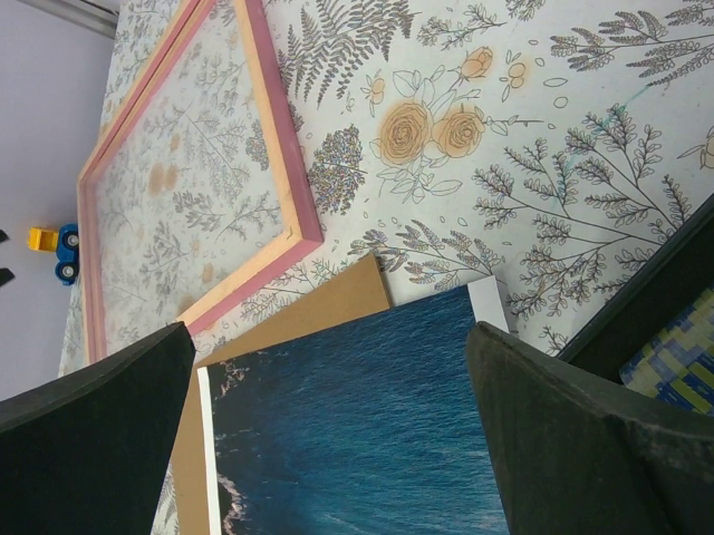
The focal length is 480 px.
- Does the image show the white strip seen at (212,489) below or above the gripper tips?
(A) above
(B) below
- B
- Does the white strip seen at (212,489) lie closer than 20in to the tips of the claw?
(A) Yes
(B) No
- A
